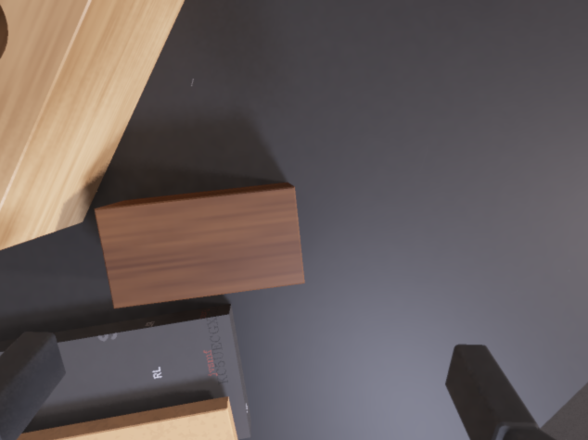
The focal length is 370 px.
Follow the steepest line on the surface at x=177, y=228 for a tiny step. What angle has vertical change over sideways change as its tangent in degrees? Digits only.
0

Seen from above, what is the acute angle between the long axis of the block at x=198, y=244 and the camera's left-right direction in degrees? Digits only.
6

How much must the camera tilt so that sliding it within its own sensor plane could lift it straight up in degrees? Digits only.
80

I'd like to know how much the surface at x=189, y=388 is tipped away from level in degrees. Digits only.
0

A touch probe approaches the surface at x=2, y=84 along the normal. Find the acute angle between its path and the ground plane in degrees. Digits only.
90

